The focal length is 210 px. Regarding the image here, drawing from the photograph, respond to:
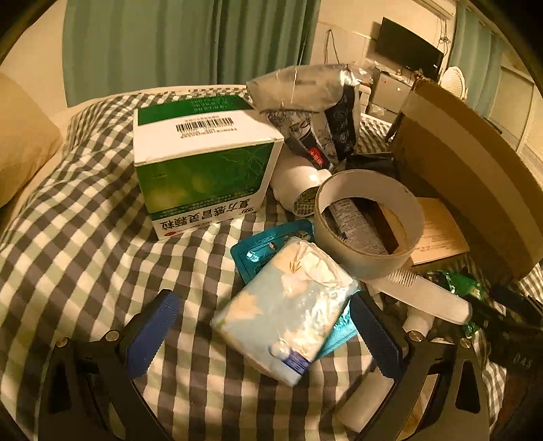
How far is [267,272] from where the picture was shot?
0.111m

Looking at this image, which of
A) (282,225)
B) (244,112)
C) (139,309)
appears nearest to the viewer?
(139,309)

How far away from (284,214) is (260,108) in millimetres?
88

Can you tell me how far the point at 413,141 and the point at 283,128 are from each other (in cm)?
15.1

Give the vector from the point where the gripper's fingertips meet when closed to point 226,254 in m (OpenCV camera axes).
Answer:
(-0.026, -0.019, 0.014)

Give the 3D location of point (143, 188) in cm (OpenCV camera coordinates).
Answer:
(-6.7, -2.5, 10.1)

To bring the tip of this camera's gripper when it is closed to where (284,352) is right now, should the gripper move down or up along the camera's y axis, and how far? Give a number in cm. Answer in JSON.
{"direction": "down", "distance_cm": 2.1}

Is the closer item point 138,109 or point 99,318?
point 99,318

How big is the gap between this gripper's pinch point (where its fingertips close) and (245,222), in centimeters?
6.0

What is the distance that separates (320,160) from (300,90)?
64 millimetres

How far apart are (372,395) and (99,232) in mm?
203

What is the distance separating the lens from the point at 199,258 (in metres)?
0.136

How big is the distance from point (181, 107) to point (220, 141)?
52 millimetres

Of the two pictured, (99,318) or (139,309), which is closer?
(99,318)

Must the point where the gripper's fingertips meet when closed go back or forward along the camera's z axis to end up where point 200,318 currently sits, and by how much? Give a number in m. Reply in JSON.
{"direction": "back", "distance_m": 0.019}

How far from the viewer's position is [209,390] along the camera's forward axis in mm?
87

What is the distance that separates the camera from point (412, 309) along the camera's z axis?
11.7cm

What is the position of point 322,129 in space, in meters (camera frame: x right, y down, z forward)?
(0.046, -0.081, 0.145)

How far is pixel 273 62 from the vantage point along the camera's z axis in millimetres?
1475

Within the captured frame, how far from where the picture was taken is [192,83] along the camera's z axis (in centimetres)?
139.1

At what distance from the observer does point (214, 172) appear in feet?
0.391

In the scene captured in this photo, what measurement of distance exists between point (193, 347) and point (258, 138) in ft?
0.415

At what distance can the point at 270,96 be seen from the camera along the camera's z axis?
119 millimetres

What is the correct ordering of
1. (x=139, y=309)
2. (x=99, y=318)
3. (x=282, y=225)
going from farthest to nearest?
(x=282, y=225) → (x=139, y=309) → (x=99, y=318)

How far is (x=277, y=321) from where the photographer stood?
9.5 centimetres

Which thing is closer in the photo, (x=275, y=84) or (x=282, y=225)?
(x=275, y=84)

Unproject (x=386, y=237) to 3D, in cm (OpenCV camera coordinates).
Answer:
(10.6, 0.4, 15.8)
